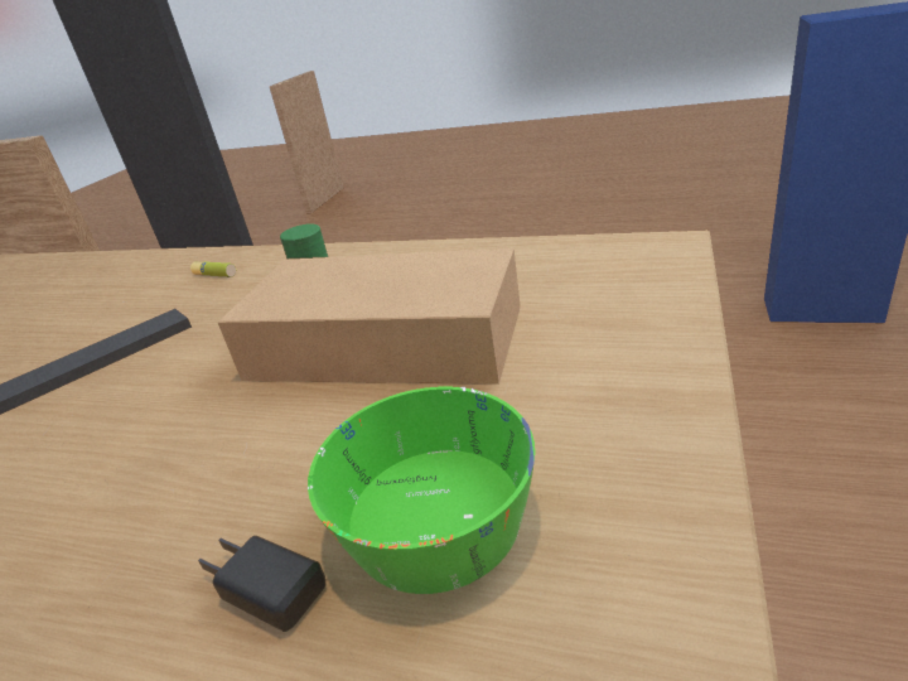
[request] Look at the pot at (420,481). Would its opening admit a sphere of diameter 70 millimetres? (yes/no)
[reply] yes
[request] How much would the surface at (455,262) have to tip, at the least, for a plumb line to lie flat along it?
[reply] 90 deg
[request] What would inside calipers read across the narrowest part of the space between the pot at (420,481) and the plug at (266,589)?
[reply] 12 millimetres
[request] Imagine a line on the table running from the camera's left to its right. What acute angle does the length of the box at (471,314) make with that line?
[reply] 13 deg
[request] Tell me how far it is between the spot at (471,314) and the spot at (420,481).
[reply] 106 millimetres
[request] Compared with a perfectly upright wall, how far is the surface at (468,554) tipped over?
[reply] 14 deg
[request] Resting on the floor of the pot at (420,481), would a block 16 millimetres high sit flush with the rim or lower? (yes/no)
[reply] yes
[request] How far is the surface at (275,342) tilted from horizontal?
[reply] 90 deg
